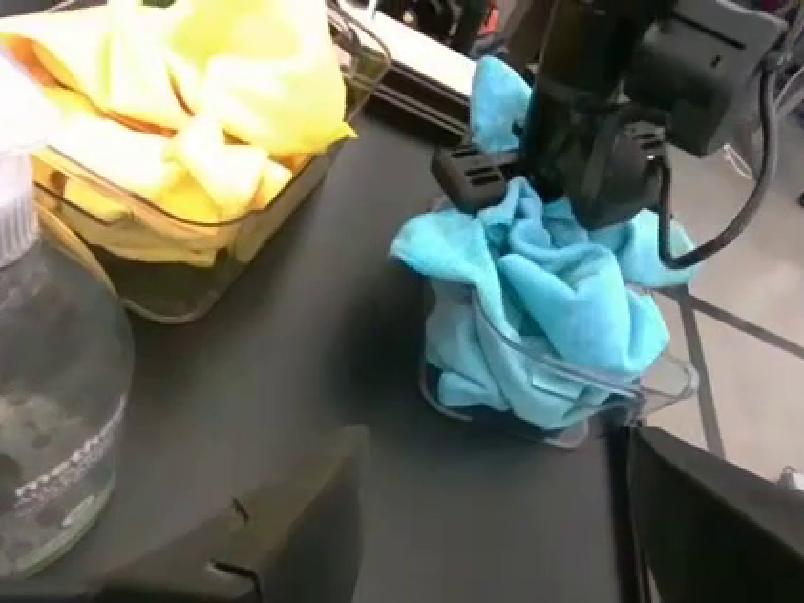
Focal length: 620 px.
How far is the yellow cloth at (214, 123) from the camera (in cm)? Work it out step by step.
Actual size ≈ 15.4 cm
Endpoints: (56, 149), (344, 102)
Size in pixels = √((344 - 56)² + (149 - 102)²) = 292 px
Distance from the camera = focal length × actual size / size in pixels = 620 × 15.4 / 292 = 32.7 cm
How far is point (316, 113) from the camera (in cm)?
35.8
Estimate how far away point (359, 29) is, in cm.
45.5
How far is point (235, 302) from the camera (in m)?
0.41
